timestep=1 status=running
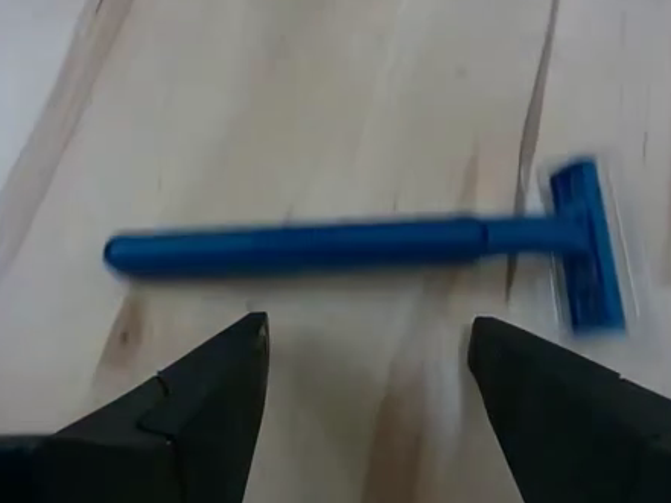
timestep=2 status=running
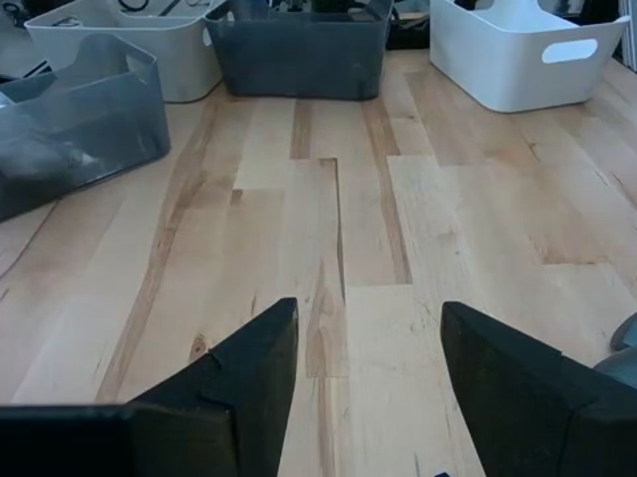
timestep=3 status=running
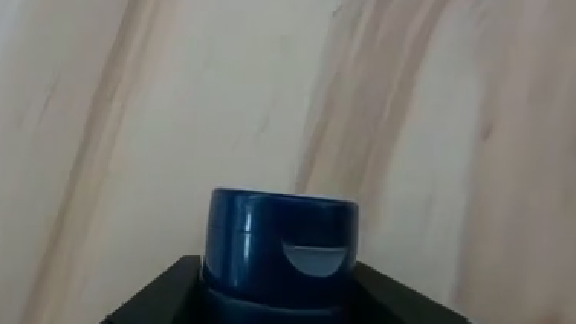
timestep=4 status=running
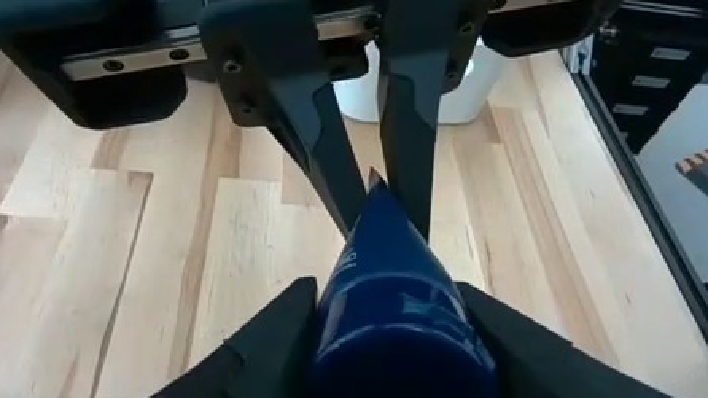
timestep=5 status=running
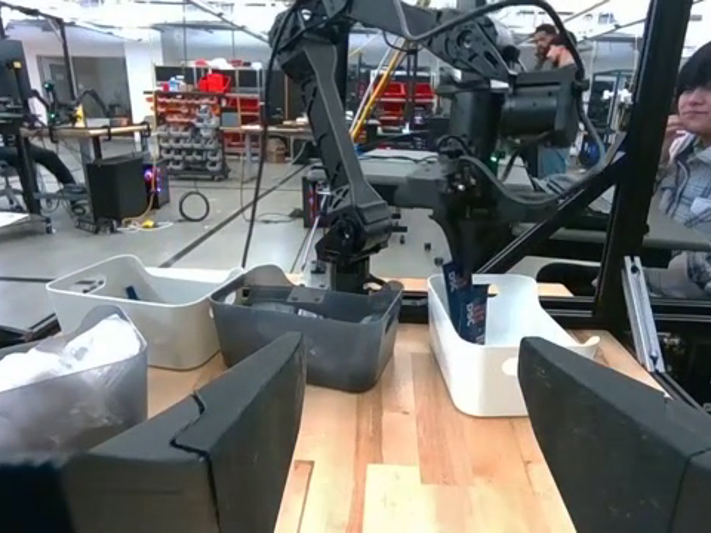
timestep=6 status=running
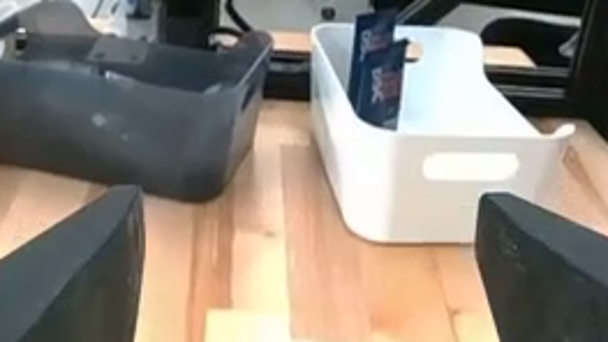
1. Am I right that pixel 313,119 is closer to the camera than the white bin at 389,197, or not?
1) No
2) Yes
1
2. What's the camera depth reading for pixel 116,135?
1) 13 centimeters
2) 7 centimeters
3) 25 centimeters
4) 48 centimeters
4
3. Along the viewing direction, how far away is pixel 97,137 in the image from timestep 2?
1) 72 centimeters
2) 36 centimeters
2
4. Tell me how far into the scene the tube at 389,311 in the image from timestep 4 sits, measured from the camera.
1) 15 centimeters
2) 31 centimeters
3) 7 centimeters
3
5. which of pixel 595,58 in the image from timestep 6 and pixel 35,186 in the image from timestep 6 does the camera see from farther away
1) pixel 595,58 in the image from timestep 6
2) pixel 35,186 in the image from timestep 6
1
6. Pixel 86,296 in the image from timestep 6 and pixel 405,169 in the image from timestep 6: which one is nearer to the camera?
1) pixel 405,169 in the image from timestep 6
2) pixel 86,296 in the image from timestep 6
2
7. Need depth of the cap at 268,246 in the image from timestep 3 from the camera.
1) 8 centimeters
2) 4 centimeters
1
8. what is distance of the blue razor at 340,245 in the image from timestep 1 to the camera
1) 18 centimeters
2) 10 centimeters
2
